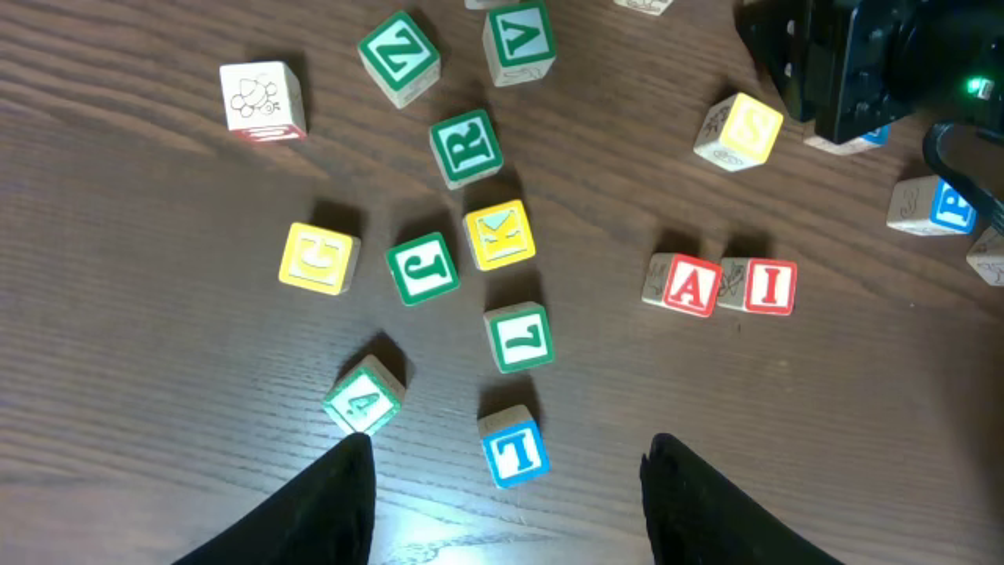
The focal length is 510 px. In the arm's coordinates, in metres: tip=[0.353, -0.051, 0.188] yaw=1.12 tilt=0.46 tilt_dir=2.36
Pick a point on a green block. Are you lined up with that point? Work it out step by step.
Green block: pixel (419, 261)
Where the gripper would land: (449, 334)
Offset right in the image ≈ -0.016 m
Offset up in the image ≈ 0.040 m
Image right, in the arm's axes = (cos(yaw), sin(yaw)) = (cos(1.12), sin(1.12)) = (0.436, 0.900)
Image up, in the arm's axes = (-sin(yaw), cos(yaw)) = (-0.900, 0.436)
Move = offset right × image right + offset up × image up = -0.016 × (0.436, 0.900) + 0.040 × (-0.900, 0.436) = (-0.043, 0.003) m
Goal = tip + move = (0.353, -0.051) + (-0.043, 0.003) = (0.310, -0.048) m
Length of the move = √((-0.043)² + 0.003²) = 0.043 m
Lined up (within 0.02 m)? 0.043 ≥ 0.02, so no
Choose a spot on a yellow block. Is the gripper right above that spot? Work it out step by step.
Yellow block: pixel (496, 226)
Where the gripper would land: (449, 334)
Offset right in the image ≈ 0.022 m
Offset up in the image ≈ 0.057 m
Image right, in the arm's axes = (cos(yaw), sin(yaw)) = (cos(1.12), sin(1.12)) = (0.436, 0.900)
Image up, in the arm's axes = (-sin(yaw), cos(yaw)) = (-0.900, 0.436)
Move = offset right × image right + offset up × image up = 0.022 × (0.436, 0.900) + 0.057 × (-0.900, 0.436) = (-0.042, 0.045) m
Goal = tip + move = (0.353, -0.051) + (-0.042, 0.045) = (0.311, -0.006) m
Length of the move = √((-0.042)² + 0.045²) = 0.062 m
Lined up (within 0.02 m)? 0.062 ≥ 0.02, so no
